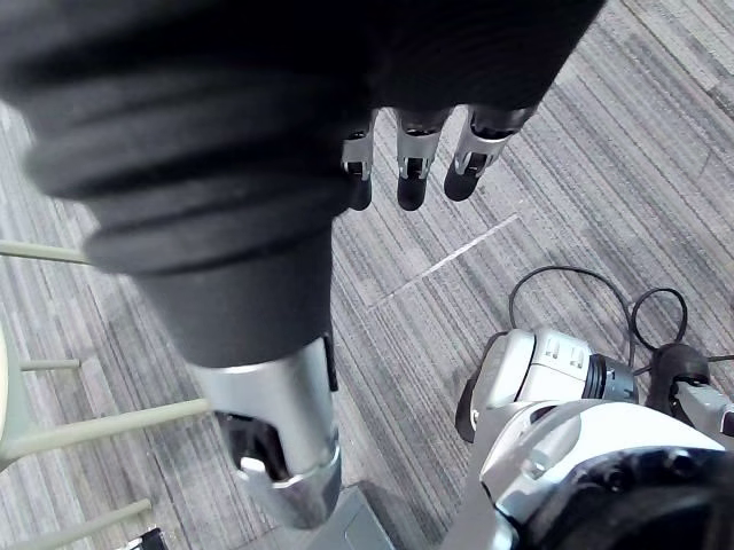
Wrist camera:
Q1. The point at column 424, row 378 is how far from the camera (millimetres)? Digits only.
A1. 620

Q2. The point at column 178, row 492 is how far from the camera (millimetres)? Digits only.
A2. 776

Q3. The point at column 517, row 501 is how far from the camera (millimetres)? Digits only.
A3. 122

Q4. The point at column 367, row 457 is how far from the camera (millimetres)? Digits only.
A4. 641

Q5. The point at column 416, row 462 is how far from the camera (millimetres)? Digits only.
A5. 612

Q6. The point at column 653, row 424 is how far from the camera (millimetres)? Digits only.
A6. 122

